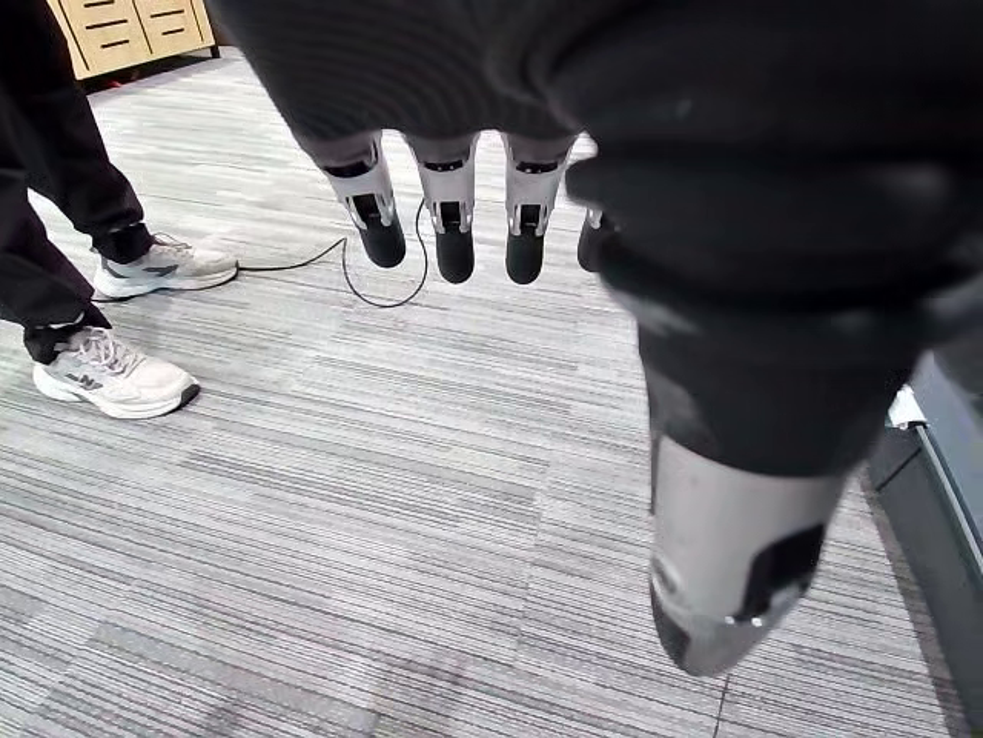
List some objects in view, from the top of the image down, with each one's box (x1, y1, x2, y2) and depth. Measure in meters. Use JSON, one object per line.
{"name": "white sneaker", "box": [94, 235, 238, 300], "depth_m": 1.107}
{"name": "white sneaker", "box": [34, 327, 200, 420], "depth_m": 0.810}

